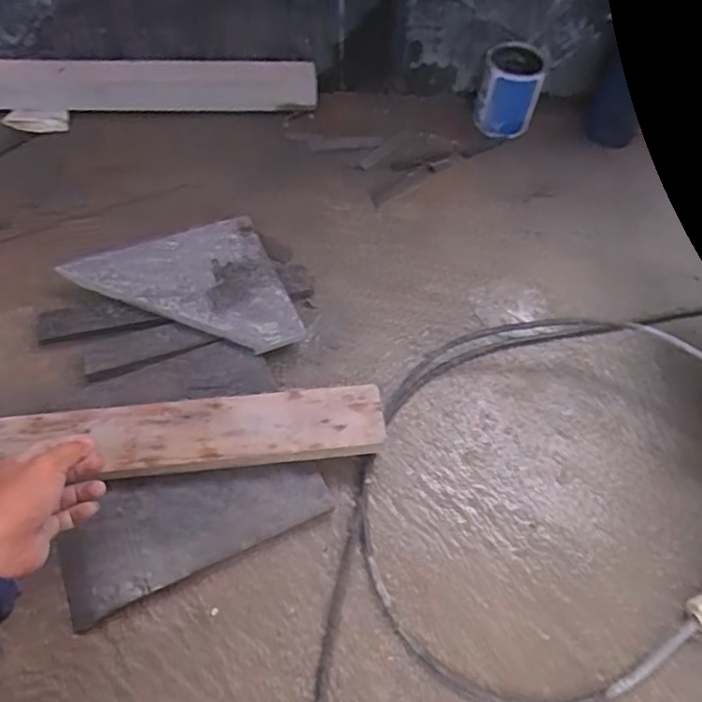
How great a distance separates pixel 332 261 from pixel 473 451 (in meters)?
0.35

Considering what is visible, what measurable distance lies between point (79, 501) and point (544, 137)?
0.96m

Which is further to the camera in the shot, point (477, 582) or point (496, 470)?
point (496, 470)

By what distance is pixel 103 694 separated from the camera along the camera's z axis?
1.736 ft

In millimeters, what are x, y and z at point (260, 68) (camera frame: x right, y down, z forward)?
(-161, -504, 1002)

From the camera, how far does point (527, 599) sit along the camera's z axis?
0.59m

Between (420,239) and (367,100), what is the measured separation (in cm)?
37.7

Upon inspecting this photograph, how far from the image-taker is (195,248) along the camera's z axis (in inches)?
31.17

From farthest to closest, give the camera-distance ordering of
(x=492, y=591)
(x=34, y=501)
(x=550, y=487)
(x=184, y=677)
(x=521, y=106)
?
(x=521, y=106), (x=550, y=487), (x=492, y=591), (x=184, y=677), (x=34, y=501)

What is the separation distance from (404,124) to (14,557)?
95.3 cm

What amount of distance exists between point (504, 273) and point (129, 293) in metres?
0.53

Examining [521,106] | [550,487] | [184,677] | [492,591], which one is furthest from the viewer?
[521,106]

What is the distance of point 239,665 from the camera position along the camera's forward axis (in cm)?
54.2

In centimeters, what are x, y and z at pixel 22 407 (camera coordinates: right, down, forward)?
(-39.0, 6.7, 66.7)

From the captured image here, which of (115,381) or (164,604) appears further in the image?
(115,381)

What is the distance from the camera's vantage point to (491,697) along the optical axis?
0.54m

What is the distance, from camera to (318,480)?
2.077 feet

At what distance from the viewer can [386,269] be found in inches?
33.21

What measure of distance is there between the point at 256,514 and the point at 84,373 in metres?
0.29

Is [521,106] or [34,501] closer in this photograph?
[34,501]

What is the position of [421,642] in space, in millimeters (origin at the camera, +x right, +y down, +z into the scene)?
(70, 291, 560)

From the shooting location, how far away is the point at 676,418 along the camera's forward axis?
726 millimetres

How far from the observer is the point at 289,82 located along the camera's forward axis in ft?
3.29
